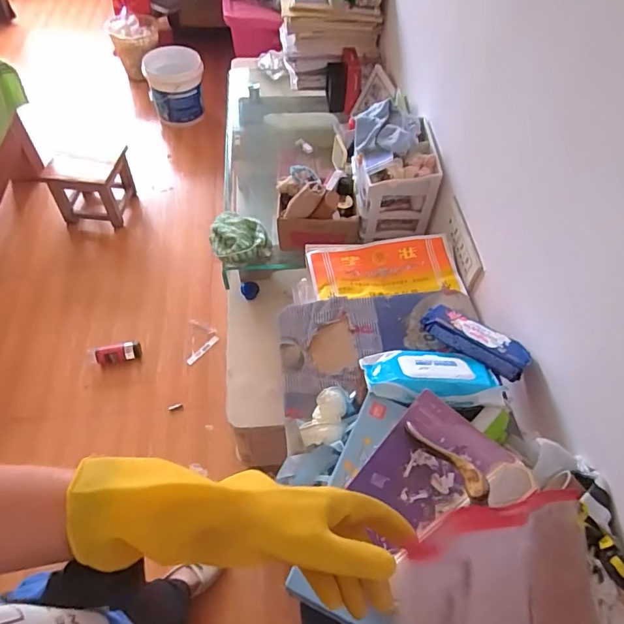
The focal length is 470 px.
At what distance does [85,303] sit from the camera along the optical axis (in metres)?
1.66

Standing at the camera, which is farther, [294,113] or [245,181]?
[245,181]

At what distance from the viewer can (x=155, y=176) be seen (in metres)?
2.14

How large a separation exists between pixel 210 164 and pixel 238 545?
1877 millimetres

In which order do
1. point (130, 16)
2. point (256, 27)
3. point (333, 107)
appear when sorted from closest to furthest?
1. point (333, 107)
2. point (256, 27)
3. point (130, 16)

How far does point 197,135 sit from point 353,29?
2.971ft

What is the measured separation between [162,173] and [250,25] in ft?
2.32

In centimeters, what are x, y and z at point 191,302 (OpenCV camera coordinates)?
(-42.0, -3.3, 164.4)

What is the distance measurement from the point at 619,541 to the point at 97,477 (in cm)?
55.9

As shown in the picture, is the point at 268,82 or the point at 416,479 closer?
the point at 416,479

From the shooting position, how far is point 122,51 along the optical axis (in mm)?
2209

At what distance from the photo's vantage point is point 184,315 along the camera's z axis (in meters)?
1.62

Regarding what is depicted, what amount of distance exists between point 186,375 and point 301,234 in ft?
2.16

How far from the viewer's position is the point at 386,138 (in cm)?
99.2

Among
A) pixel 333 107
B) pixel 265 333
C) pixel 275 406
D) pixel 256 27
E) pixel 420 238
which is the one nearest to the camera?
pixel 420 238

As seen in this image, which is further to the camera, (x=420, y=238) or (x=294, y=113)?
(x=294, y=113)

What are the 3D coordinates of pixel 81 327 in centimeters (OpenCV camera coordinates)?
(-78.8, 5.2, 160.8)

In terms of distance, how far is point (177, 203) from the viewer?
73.37 inches

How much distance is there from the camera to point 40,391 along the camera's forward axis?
1.45m

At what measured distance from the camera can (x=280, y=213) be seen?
3.622 ft

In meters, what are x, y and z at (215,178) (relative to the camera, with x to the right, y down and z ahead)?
(-0.406, -0.559, 1.974)

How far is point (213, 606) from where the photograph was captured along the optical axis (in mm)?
1203

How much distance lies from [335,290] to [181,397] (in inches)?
30.53
